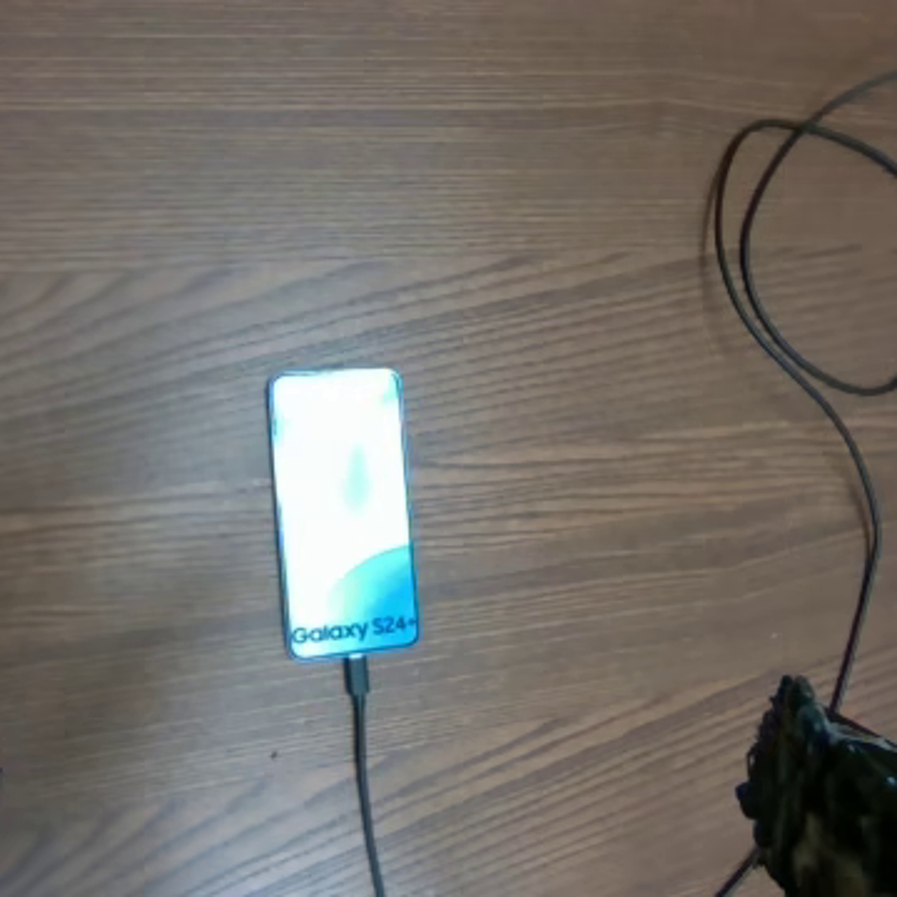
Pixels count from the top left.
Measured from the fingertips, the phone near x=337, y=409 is 36.6 centimetres away.
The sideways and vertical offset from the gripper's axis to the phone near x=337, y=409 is 2.7 centimetres to the left and 10.8 centimetres down.
